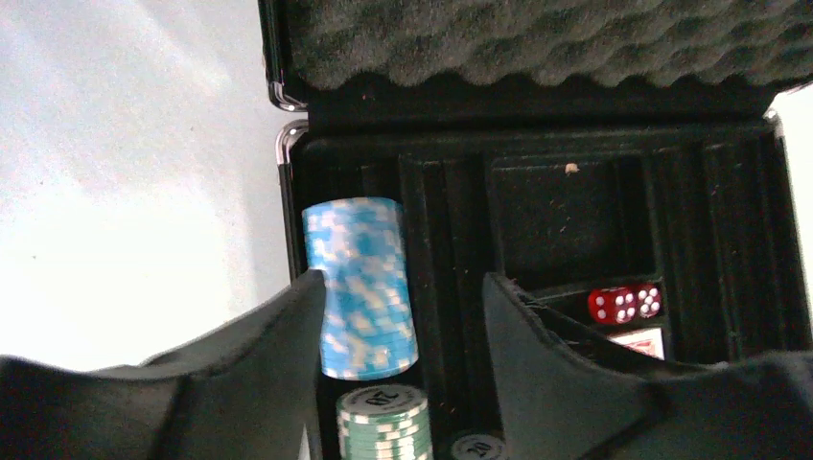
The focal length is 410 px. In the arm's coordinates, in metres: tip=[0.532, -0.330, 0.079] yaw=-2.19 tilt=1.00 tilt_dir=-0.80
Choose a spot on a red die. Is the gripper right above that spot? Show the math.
Red die: pixel (611, 302)
Going straight down, the gripper lands at: (391, 278)
Error right in the picture ≈ 0.124 m
Error up in the picture ≈ -0.014 m
Picture right, in the arm's axes = (cos(yaw), sin(yaw)) = (cos(-2.19), sin(-2.19)) = (-0.580, -0.814)
Picture up, in the arm's axes = (-sin(yaw), cos(yaw)) = (0.814, -0.580)
Move = error right × picture right + error up × picture up = 0.124 × (-0.580, -0.814) + (-0.014) × (0.814, -0.580) = (-0.083, -0.093) m
Goal = tip + move = (0.532, -0.330) + (-0.083, -0.093) = (0.449, -0.423) m
Distance to move = √((-0.083)² + (-0.093)²) = 0.125 m
Lined up (within 0.02 m)? 0.125 ≥ 0.02, so no
